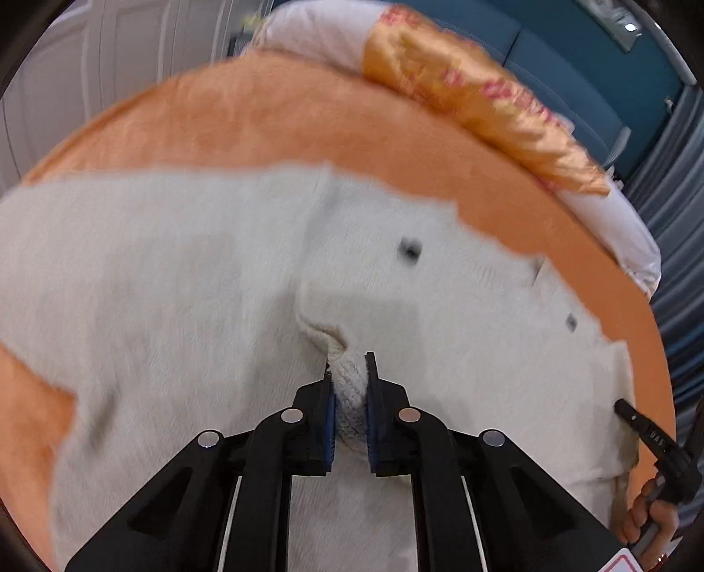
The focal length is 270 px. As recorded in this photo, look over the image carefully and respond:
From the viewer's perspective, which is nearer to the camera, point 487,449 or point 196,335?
point 487,449

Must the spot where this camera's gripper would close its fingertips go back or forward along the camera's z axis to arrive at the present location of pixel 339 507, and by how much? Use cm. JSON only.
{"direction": "back", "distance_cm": 3.5}

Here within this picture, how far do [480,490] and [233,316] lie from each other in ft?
0.41

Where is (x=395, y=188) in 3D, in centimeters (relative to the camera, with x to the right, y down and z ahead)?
(4.2, -10.5, 25.5)

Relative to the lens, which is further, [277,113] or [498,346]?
[277,113]

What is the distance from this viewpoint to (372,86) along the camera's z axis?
0.49 metres

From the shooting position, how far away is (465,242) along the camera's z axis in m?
0.23

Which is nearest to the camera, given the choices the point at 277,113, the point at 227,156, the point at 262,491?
the point at 262,491

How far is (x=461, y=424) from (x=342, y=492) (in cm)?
7.8

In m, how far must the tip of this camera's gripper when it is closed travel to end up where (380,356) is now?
0.02

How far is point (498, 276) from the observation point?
21.9 centimetres

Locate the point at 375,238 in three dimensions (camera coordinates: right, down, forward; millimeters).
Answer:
(16, -39, 185)

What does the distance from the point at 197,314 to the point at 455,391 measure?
0.15 metres

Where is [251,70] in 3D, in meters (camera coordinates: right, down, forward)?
(-0.198, -0.434, 0.368)

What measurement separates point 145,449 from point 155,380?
0.03m

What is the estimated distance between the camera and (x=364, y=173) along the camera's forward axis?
9.96 inches

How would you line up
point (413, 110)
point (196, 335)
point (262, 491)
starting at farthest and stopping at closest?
point (413, 110) > point (196, 335) > point (262, 491)

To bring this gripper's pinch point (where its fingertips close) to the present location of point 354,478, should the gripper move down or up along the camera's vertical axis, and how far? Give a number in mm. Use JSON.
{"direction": "down", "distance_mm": 50}

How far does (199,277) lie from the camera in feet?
0.42

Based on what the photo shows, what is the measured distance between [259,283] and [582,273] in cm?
48.5

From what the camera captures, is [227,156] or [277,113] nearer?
[227,156]

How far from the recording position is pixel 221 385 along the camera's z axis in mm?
108

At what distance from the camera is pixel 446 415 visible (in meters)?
0.14

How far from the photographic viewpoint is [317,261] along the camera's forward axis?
0.16 metres

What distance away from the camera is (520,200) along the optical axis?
381 mm

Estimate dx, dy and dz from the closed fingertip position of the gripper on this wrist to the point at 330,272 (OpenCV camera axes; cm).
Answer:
(-1.3, -4.7, 2.8)

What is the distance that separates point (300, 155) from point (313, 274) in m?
0.15
